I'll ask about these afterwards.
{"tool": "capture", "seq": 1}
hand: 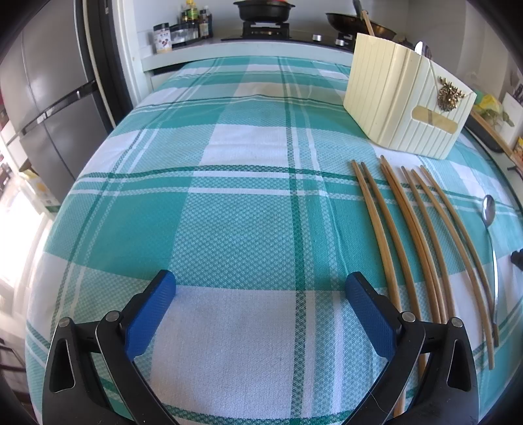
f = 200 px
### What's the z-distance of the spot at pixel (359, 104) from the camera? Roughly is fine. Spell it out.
twenty-one centimetres

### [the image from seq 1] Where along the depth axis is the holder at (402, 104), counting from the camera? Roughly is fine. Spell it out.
fifteen centimetres

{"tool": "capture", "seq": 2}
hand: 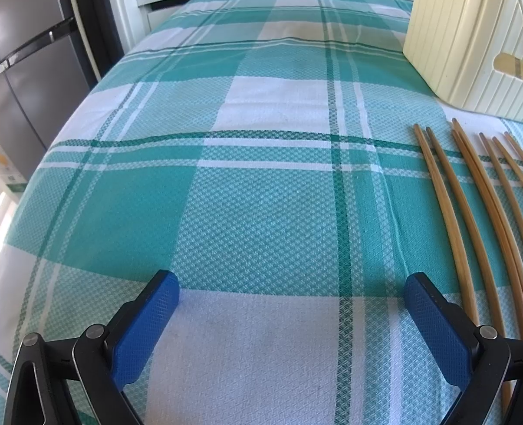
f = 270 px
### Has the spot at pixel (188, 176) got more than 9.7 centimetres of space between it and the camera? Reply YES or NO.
YES

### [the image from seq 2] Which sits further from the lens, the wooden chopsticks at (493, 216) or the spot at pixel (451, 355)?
the wooden chopsticks at (493, 216)

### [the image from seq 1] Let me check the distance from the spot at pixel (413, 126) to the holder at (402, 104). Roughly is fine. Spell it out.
three centimetres

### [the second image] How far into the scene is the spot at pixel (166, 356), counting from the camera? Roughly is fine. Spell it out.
ten centimetres

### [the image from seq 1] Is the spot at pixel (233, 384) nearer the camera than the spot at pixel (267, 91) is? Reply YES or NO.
YES

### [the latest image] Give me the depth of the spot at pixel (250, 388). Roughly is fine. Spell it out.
nine centimetres

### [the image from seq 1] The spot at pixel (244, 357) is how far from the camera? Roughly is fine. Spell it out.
nine centimetres

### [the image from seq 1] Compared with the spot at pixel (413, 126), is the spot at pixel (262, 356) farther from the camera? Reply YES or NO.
NO

